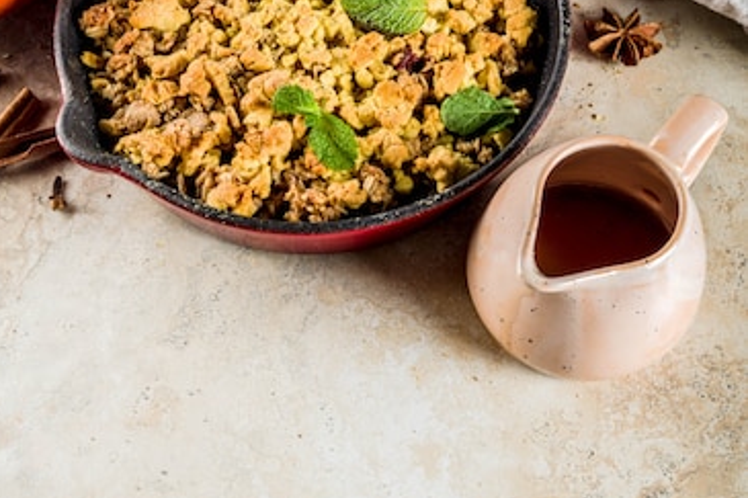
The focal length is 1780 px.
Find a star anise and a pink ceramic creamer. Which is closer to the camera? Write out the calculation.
Star anise: pixel (624, 37), depth ≈ 70.9 cm
Pink ceramic creamer: pixel (597, 249), depth ≈ 62.2 cm
Compare the depths: 62.2 < 70.9
Answer: pink ceramic creamer
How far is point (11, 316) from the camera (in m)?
0.663
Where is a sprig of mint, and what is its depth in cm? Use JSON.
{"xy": [320, 128], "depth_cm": 63.9}
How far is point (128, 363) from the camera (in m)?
0.651
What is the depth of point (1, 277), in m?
0.671
